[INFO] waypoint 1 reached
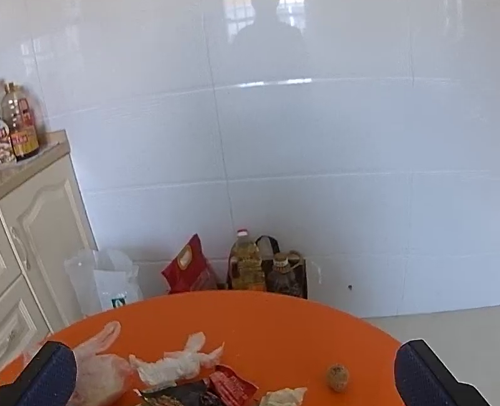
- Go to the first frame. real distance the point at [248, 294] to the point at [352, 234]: 80.7 cm.
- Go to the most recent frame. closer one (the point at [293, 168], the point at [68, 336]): The point at [68, 336].
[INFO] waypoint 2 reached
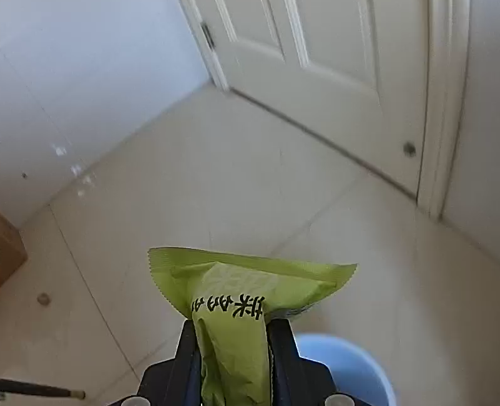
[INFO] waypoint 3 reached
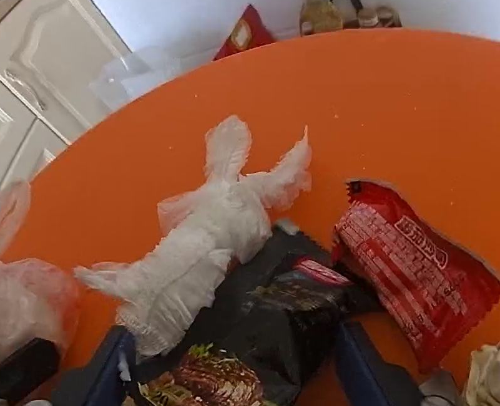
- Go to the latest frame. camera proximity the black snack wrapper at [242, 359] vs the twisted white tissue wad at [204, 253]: The black snack wrapper.
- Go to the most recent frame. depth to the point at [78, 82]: 87.4 cm.
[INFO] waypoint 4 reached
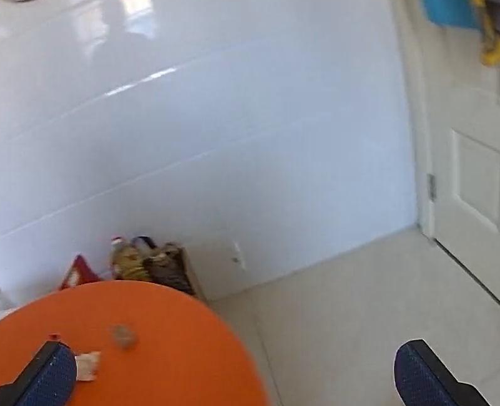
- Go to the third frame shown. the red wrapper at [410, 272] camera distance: 11.2 cm.
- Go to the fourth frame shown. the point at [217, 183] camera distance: 129.3 cm.
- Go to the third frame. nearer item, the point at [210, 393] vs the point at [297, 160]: The point at [210, 393].
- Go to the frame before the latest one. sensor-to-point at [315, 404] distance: 11.4 cm.
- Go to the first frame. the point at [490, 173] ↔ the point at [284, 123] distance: 71.4 cm.
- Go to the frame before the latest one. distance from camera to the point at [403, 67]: 18.4 cm.
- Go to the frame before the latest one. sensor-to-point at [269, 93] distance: 21.0 cm.
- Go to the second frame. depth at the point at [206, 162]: 119.8 cm.
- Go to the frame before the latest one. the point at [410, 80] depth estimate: 17.7 cm.
